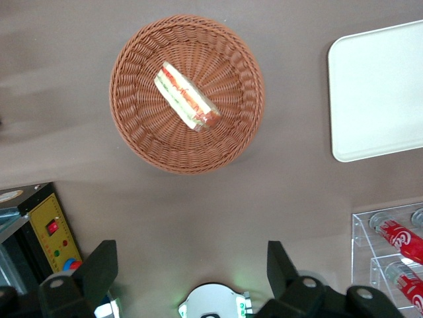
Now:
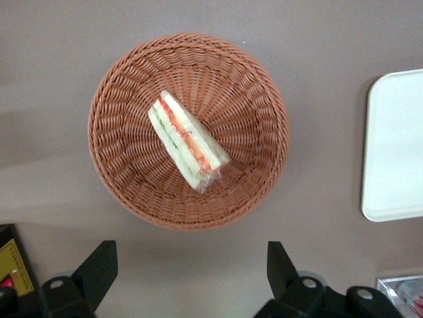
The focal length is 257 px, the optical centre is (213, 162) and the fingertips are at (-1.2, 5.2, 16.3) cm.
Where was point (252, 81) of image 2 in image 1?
[233, 49]
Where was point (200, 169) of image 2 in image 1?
[196, 114]
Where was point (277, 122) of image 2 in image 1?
[254, 81]
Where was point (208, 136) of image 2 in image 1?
[201, 93]
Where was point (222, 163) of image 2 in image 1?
[212, 111]
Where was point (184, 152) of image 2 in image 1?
[183, 104]
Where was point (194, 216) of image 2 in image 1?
[195, 162]
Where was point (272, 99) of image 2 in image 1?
[249, 62]
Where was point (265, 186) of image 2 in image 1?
[249, 133]
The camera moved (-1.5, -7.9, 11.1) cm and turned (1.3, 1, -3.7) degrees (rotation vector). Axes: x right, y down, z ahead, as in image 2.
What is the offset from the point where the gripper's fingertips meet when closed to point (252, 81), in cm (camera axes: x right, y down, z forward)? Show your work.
In image 1: (233, 49)
Lens distortion: small
Corrected for the turn = (233, 49) rotated by (-1.3, -1, 3.7) degrees = (235, 57)
Shift in y = 57 - 81 = -24 px
Pixels from centre = 57 - 162 = -105 px
Depth = (focal length * move down - pixels from centre * move ahead) / shift = (257 * (-7.9) - (-105) * 11.1) / (-24) = (-2030.3 - (-1165.5)) / (-24) = -864.8 / (-24) = 36.0 cm
Right of the camera = (x - centre x) * depth / focal length = (252 - 213) * 36.0 / 257 = 5.5 cm
Down from the camera = (y - centre y) * depth / focal length = (81 - 162) * 36.0 / 257 = -11.3 cm
Offset = (right, down, depth) - fingertips = (5.5, -11.3, 36.0) - (-1.2, 5.2, 16.3) = (6.7, -16.5, 19.7) cm
Between the fingers? no
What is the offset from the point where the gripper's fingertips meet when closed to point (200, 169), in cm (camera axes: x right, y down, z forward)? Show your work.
In image 1: (196, 114)
Lens distortion: small
Corrected for the turn = (196, 114) rotated by (-1.3, -1, 3.7) degrees = (195, 119)
Shift in y = 119 - 169 = -50 px
Pixels from centre = 119 - 162 = -43 px
Depth = (focal length * move down - pixels from centre * move ahead) / shift = (257 * (-7.9) - (-43) * 11.1) / (-50) = (-2030.3 - (-477.3)) / (-50) = -1553 / (-50) = 31.1 cm
Right of the camera = (x - centre x) * depth / focal length = (200 - 213) * 31.1 / 257 = -1.6 cm
Down from the camera = (y - centre y) * depth / focal length = (169 - 162) * 31.1 / 257 = 0.8 cm
Offset = (right, down, depth) - fingertips = (-1.6, 0.8, 31.1) - (-1.2, 5.2, 16.3) = (-0.4, -4.4, 14.8) cm
Between the fingers? no
